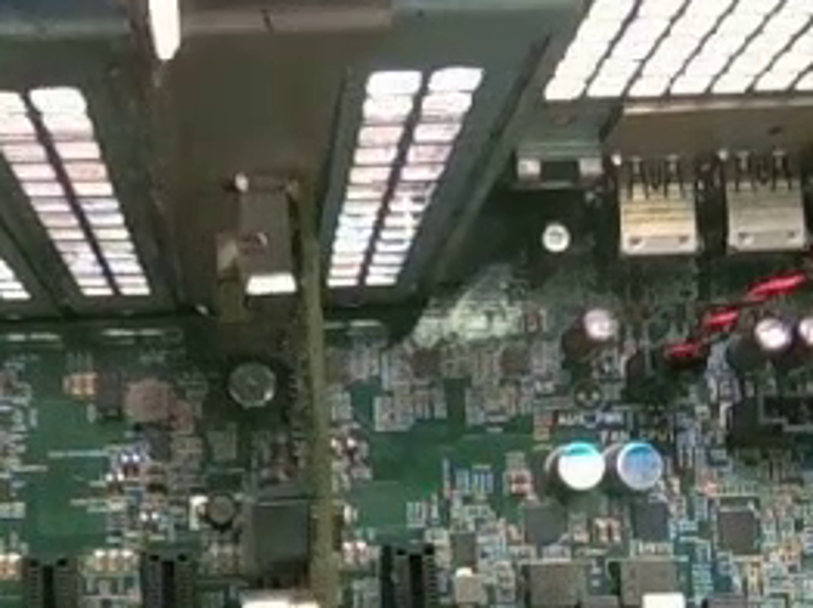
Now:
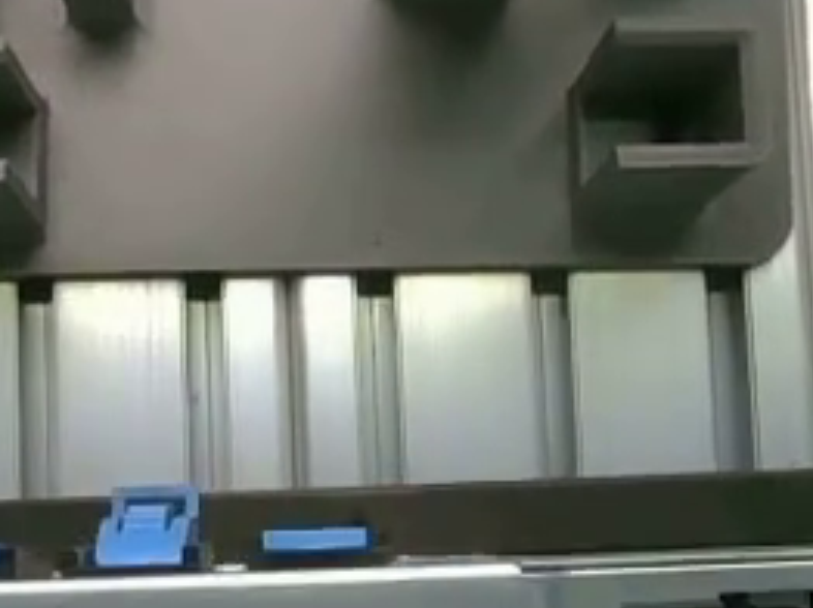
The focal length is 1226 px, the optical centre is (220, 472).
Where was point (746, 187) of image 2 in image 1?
out of view
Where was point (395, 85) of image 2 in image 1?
out of view
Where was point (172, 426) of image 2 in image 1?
hidden
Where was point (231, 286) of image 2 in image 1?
out of view
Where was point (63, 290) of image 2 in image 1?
out of view
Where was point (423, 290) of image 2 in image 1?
out of view
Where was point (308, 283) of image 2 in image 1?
out of view
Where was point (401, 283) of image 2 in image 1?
out of view
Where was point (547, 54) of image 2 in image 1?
out of view
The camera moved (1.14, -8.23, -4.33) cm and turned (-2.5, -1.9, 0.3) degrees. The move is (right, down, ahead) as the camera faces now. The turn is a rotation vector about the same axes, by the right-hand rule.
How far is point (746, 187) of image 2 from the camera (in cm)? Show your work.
Match in image 1: out of view, so can't triangulate
Depth by eye: about 28.4 cm
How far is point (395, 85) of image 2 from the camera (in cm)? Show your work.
Match in image 1: out of view, so can't triangulate
Depth by eye: about 29.0 cm
